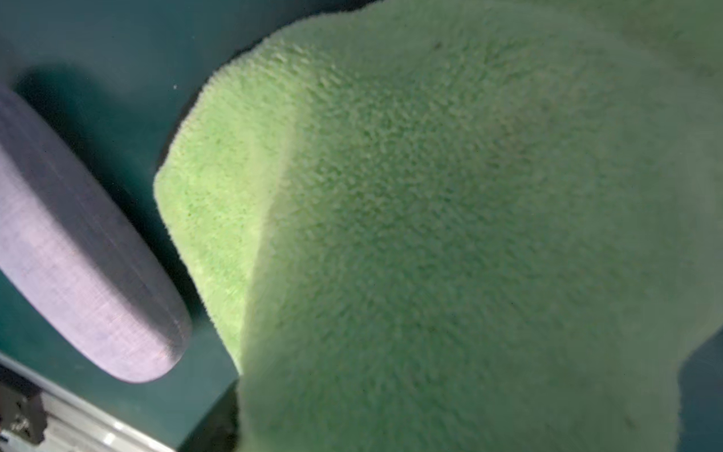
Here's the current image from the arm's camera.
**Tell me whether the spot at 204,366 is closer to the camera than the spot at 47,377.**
Yes

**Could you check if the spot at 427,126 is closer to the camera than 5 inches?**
Yes

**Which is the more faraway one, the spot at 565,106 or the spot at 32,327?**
spot at 32,327

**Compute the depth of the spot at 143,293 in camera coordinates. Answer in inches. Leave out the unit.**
7.3

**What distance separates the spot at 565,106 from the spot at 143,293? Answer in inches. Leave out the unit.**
7.4

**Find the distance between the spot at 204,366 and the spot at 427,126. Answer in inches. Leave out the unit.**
8.3

